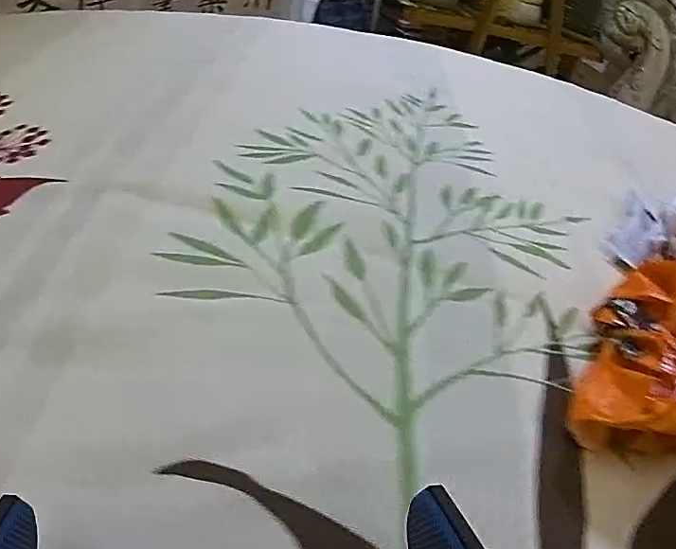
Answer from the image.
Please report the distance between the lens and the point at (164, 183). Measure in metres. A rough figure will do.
roughly 0.24 m
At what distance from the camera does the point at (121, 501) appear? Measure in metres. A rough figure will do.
roughly 0.13 m
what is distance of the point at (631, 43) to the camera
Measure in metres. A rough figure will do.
roughly 1.48 m
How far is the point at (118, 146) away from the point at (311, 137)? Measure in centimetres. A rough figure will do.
roughly 10 cm
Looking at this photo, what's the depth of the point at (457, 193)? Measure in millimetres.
roughly 275 mm
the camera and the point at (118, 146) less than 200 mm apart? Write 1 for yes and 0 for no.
0
